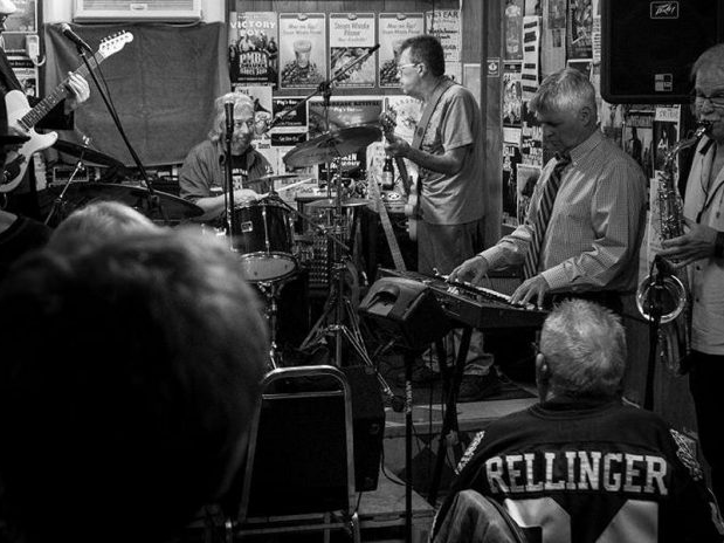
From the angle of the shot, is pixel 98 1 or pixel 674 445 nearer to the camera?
pixel 674 445

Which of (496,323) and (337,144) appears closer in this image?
(496,323)

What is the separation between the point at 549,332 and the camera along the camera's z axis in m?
2.75

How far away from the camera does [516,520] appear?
2.53 meters

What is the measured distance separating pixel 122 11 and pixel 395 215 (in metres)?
2.43

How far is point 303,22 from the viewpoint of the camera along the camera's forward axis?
8.43m

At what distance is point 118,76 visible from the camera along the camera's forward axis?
27.2ft

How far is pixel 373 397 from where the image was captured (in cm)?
425

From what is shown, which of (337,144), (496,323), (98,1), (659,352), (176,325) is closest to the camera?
(176,325)

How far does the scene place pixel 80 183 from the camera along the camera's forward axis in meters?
6.51

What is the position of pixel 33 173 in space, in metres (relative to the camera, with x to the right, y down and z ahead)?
(-1.47, -0.44, 5.23)

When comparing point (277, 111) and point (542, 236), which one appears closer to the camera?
point (542, 236)

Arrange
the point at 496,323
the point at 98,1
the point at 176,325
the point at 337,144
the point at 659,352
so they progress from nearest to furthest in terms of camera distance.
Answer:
the point at 176,325, the point at 496,323, the point at 659,352, the point at 337,144, the point at 98,1

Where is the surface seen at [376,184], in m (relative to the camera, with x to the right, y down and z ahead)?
(0.10, -0.60, 8.13)

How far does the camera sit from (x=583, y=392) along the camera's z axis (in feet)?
8.75

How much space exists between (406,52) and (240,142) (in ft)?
4.11

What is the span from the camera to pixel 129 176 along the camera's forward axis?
7747 mm

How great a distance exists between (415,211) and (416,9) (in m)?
2.34

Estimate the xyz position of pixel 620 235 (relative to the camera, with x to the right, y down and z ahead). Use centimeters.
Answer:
(95, -13, 431)

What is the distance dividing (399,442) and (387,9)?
12.8 feet

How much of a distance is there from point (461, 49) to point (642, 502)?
6.29 m

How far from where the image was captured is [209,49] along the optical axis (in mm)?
8336

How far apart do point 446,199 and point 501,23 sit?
1.67m
